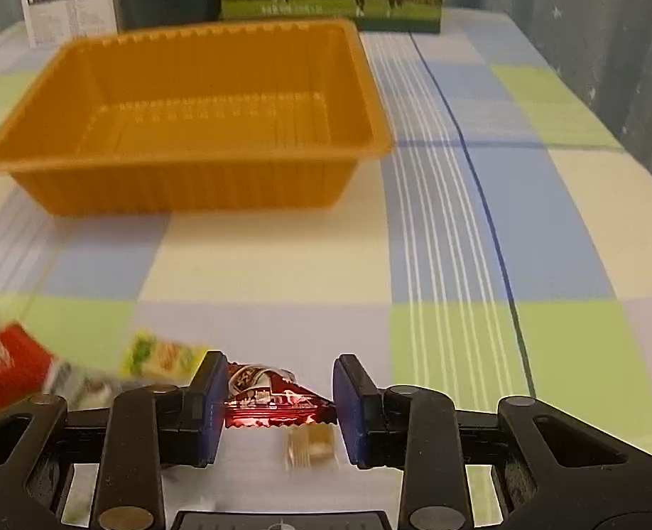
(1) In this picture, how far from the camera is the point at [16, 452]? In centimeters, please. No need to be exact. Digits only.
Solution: 7
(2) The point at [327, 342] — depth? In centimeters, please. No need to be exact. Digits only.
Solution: 28
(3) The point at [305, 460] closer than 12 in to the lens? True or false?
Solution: True.
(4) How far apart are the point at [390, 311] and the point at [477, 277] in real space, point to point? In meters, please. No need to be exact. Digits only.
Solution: 0.06
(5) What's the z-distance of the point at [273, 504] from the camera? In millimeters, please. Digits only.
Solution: 216
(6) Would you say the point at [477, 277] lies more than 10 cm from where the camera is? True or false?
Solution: True.
